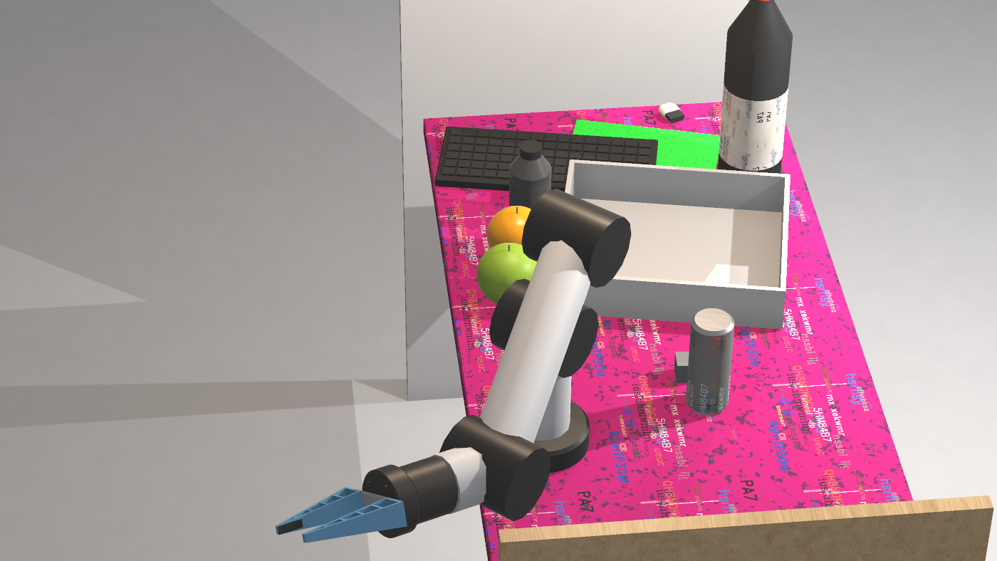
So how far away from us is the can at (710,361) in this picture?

Around 3.28 m

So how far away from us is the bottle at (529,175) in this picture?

Around 3.58 m

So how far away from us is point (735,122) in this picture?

Around 3.64 m

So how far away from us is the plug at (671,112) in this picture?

Around 3.84 m

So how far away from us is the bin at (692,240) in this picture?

Around 3.61 m

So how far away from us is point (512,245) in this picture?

Around 3.48 m

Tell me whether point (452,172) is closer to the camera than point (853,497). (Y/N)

N

